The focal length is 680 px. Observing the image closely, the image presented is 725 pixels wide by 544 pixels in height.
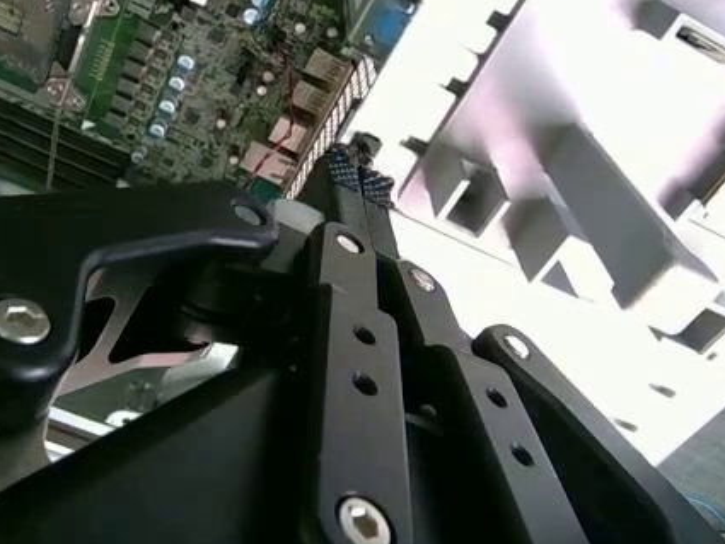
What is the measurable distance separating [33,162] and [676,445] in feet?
1.63

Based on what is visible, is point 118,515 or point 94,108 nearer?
point 118,515

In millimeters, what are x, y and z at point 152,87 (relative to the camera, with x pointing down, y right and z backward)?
(-96, -109, -338)

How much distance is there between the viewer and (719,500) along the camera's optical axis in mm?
1907

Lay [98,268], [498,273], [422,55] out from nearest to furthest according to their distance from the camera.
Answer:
[98,268], [422,55], [498,273]

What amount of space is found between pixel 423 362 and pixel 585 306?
0.38 m

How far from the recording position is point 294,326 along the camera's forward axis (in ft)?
0.34

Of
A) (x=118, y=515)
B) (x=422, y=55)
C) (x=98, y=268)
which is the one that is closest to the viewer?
(x=118, y=515)

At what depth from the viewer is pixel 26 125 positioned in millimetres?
343

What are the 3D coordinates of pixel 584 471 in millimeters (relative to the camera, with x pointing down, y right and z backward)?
(29, 32, -102)

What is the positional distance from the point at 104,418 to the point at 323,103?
0.587 ft

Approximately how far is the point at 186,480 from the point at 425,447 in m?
0.04

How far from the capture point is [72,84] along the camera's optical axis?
334 millimetres

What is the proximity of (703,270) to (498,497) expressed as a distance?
22.8 cm

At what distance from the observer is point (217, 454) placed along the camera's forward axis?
0.236ft

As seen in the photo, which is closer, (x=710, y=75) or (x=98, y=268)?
(x=98, y=268)

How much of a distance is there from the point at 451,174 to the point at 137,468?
0.32 m

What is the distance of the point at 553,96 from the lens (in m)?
0.37

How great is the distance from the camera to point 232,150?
360 mm

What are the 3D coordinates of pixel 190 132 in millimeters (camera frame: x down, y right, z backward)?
(-75, -93, -354)

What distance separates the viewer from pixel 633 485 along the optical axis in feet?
0.32

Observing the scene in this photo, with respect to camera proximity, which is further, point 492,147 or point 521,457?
point 492,147

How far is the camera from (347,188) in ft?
0.50
